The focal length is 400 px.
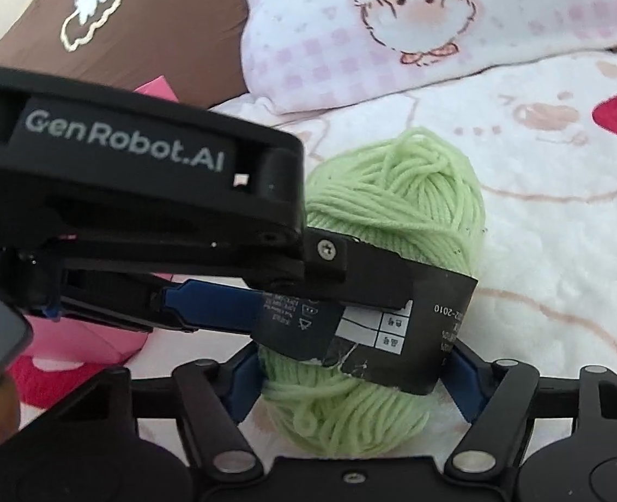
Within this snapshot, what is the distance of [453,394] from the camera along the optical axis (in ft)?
0.356

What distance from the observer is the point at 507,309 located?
161 mm

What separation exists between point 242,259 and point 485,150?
218 mm

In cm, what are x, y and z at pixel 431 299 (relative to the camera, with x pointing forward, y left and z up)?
(11.1, -3.5, -1.4)

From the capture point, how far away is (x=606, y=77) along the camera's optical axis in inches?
9.33

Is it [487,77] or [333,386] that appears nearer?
[333,386]

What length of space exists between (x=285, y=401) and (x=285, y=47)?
33.0 cm

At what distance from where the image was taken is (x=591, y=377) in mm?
76

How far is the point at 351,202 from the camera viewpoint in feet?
0.382

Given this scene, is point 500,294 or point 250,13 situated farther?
point 250,13

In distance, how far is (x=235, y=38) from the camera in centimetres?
43.3

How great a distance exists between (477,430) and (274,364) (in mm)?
68

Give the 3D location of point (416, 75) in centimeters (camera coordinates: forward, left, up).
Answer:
(32.5, -9.2, 15.5)

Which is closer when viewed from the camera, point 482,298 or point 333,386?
point 333,386

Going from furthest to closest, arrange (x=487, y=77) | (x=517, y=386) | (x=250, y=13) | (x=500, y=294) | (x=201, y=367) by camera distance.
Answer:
(x=250, y=13)
(x=487, y=77)
(x=500, y=294)
(x=201, y=367)
(x=517, y=386)

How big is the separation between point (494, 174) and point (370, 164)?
0.136 metres

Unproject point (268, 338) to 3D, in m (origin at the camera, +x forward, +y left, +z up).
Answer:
(0.119, 0.012, -0.026)

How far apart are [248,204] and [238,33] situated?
45.1 cm

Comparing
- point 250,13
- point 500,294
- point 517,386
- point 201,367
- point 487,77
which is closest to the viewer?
point 517,386

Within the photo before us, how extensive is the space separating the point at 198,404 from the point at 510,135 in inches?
9.88

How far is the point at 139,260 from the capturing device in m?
0.074

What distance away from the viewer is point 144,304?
0.143 m

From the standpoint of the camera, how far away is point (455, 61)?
31.1cm
